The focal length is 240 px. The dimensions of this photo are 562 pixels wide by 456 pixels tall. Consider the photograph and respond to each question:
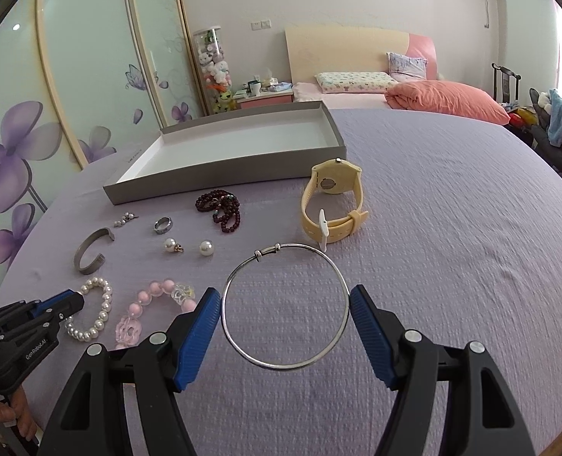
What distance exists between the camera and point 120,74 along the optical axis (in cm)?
88.2

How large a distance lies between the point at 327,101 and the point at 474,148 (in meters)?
1.36

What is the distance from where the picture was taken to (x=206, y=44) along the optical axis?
151.6 centimetres

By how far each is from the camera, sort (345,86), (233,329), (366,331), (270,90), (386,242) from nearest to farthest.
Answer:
(366,331) < (233,329) < (386,242) < (345,86) < (270,90)

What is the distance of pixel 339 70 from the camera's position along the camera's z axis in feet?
5.83

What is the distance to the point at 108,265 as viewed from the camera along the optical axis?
203 millimetres

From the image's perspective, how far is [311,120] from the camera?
14.84 inches

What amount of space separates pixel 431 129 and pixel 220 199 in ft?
1.23

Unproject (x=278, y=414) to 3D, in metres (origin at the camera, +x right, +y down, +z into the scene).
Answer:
(-0.002, 0.104, 0.102)

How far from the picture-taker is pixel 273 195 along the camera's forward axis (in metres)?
0.24

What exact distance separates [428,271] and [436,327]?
0.05 metres

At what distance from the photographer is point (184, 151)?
36.6 centimetres

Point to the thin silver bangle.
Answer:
(286, 249)

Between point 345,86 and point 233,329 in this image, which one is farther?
point 345,86

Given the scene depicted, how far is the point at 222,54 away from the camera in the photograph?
5.320 feet

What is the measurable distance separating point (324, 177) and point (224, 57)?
2.13m

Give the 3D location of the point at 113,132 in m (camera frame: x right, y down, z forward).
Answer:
(-0.866, -0.493, 0.917)

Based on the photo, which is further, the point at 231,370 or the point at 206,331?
the point at 231,370
